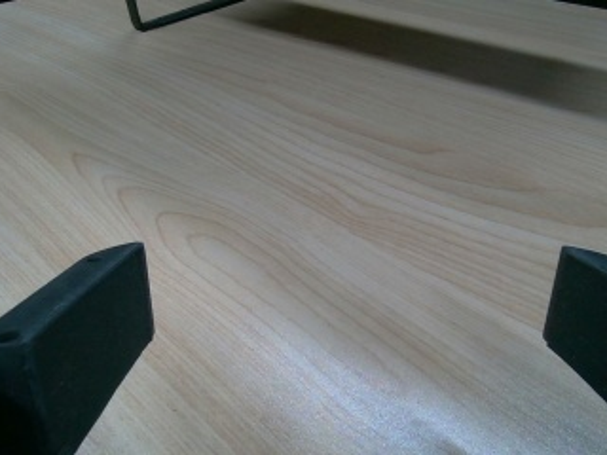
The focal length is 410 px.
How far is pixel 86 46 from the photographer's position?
42.2 centimetres

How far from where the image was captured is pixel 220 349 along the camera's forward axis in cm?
16.9

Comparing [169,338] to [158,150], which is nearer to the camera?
[169,338]

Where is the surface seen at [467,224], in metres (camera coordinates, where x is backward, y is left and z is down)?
(-0.222, -0.089, -0.002)

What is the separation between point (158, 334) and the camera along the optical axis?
174mm

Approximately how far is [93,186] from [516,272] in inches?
9.44

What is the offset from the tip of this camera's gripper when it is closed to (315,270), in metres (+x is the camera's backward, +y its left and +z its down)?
(-0.088, 0.005, 0.014)

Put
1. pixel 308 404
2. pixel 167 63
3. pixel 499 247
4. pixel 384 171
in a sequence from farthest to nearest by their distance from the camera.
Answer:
pixel 167 63, pixel 384 171, pixel 499 247, pixel 308 404

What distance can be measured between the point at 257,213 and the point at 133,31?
346 millimetres

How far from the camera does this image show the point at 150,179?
0.255m

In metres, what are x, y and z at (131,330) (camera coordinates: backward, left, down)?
(-0.087, 0.036, 0.022)

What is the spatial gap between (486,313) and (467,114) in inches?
7.41

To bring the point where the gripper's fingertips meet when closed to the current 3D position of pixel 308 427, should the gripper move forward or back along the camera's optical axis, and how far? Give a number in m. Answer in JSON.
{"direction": "forward", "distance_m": 0.033}

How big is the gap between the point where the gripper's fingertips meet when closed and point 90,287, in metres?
0.062

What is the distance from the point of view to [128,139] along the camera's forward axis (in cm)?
28.9

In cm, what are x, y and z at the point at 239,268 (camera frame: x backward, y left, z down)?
(-20.1, 3.1, 2.0)

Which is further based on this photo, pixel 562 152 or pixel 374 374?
pixel 562 152

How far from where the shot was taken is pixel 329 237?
0.216 meters

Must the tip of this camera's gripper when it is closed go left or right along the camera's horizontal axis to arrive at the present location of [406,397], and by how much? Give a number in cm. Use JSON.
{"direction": "right", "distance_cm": 2.8}

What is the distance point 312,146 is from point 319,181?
3.8 centimetres

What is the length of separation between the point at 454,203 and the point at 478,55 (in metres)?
0.243

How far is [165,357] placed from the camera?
0.544 feet

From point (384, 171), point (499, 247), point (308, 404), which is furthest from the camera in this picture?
point (384, 171)

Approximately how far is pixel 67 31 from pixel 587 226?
0.524 meters

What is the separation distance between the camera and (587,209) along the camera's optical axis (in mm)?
230

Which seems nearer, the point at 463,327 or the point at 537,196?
the point at 463,327

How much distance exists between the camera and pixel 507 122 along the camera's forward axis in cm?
30.4
